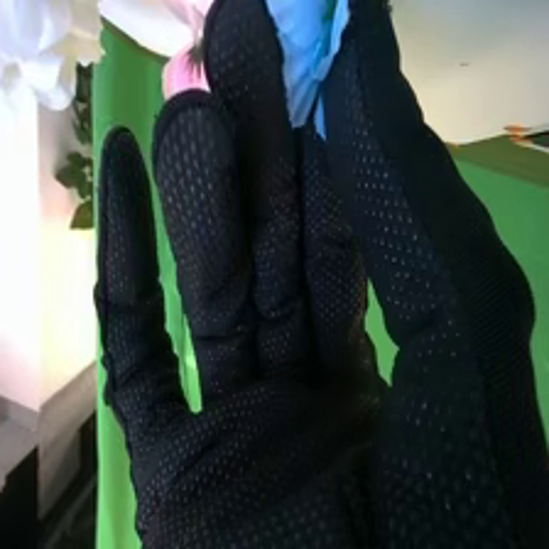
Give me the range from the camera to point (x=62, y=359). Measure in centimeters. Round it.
~258 centimeters
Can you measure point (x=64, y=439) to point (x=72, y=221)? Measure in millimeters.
~1239 millimeters
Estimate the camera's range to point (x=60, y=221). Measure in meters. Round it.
~2.40 meters
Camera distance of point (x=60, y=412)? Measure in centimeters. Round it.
~263 centimeters
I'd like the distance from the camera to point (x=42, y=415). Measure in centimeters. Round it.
~246 centimeters
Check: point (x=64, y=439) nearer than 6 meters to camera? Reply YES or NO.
YES
